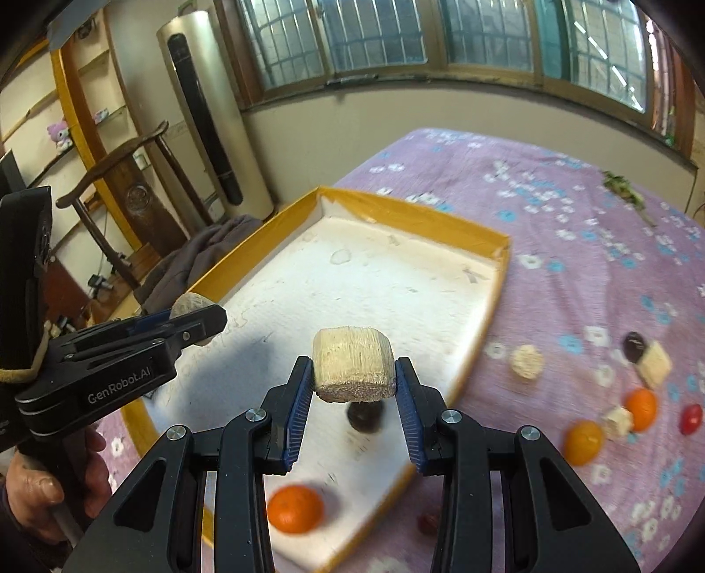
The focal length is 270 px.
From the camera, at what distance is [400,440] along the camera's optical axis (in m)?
0.156

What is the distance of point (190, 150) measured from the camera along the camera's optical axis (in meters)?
1.414

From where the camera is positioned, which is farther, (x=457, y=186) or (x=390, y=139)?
(x=390, y=139)

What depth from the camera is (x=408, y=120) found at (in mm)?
1097

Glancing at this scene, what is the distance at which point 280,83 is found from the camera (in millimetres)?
1456

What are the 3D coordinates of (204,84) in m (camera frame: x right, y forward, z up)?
(-0.874, 1.079, 1.256)

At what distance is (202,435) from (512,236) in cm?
32.3

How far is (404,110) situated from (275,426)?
1382mm

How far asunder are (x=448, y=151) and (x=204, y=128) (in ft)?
5.071

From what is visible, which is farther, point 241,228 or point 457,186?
point 241,228

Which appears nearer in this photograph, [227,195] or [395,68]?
[395,68]

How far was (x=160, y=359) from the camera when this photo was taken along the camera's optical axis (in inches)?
3.49

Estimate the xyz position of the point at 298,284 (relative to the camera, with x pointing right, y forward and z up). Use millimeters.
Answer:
(-51, 262, 9)

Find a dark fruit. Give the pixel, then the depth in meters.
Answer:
[363,416], 0.154 meters

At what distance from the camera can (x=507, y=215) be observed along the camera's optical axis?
11.48 inches

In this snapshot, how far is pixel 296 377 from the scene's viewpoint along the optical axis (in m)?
0.101

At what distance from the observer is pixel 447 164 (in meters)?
0.394

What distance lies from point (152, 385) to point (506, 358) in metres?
0.221
